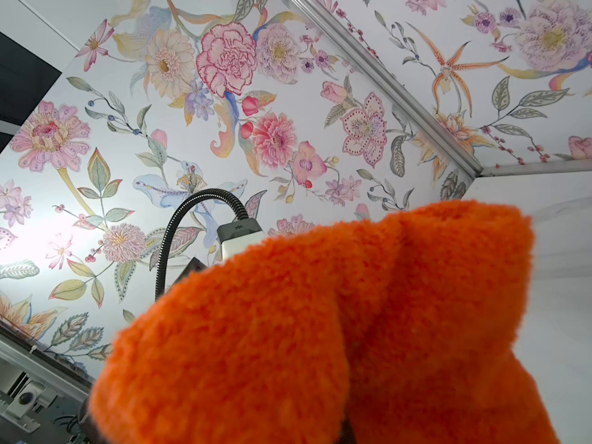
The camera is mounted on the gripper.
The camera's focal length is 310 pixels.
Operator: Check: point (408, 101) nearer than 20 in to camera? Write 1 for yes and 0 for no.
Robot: 0
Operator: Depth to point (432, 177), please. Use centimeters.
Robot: 87.2 cm
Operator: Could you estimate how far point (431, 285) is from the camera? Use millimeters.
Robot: 73 mm
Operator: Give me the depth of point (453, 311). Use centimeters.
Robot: 7.2 cm
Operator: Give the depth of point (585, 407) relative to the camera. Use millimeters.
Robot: 364 mm
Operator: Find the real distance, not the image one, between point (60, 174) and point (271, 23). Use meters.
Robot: 0.611 m
